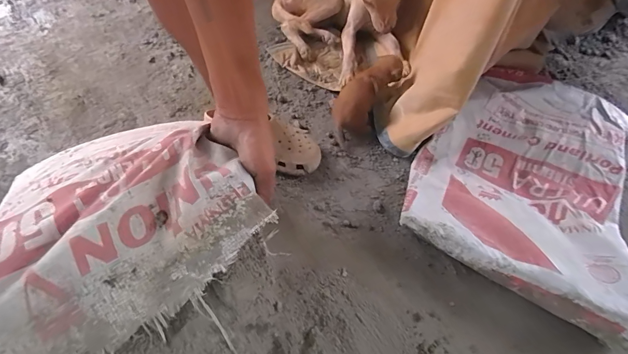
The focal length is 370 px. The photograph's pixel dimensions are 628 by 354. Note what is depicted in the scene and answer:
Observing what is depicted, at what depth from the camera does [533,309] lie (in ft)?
2.11

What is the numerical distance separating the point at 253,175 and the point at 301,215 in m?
0.32

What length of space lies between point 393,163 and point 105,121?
2.207 ft

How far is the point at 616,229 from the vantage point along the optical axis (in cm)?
73.7

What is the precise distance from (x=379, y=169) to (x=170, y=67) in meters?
0.62

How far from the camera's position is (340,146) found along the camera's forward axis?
0.85 m

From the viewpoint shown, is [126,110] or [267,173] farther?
[126,110]

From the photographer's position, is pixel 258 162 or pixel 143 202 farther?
pixel 258 162

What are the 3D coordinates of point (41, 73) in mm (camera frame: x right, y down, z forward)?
(-707, -267, 907)

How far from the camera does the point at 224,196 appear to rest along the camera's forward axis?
381 millimetres

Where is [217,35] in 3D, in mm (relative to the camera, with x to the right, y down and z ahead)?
(-95, -138, 347)

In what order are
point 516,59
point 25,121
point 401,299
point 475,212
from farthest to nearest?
1. point 516,59
2. point 25,121
3. point 475,212
4. point 401,299

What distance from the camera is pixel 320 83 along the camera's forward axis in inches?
38.93

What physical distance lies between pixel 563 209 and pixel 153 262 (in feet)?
2.39

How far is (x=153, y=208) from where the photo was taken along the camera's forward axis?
15.12 inches

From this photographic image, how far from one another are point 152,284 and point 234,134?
0.18 meters

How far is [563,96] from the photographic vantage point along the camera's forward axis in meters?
0.90

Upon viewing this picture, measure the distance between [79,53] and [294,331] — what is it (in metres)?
0.94

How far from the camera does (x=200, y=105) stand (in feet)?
2.97

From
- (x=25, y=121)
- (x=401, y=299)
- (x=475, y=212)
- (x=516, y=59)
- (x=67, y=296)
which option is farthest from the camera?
(x=516, y=59)

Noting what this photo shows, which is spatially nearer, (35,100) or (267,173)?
(267,173)

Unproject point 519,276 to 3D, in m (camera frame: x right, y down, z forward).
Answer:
(0.313, 0.150, 0.581)

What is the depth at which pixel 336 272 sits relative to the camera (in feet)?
2.08
